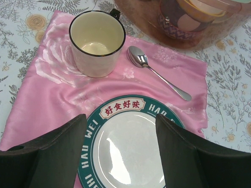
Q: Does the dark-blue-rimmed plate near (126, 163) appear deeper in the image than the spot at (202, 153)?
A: Yes
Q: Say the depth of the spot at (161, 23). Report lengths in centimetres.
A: Roughly 36.2 centimetres.
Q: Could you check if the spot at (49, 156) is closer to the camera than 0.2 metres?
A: Yes
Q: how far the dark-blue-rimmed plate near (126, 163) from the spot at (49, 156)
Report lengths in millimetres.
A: Roughly 227 millimetres.
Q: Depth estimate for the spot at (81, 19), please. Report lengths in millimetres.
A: 270 millimetres from the camera.
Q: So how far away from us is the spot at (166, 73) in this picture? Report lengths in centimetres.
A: It's roughly 36.3 centimetres from the lens.
